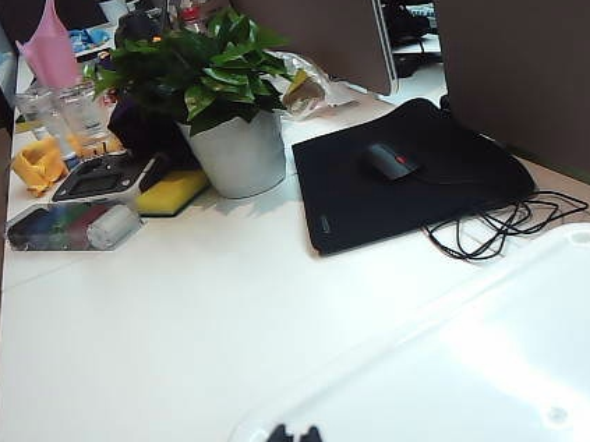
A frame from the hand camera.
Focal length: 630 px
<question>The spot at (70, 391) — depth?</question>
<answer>681 millimetres</answer>
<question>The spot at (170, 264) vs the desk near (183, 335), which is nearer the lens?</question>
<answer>the desk near (183, 335)</answer>
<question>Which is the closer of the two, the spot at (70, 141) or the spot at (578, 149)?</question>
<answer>the spot at (578, 149)</answer>
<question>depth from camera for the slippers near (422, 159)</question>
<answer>not found</answer>
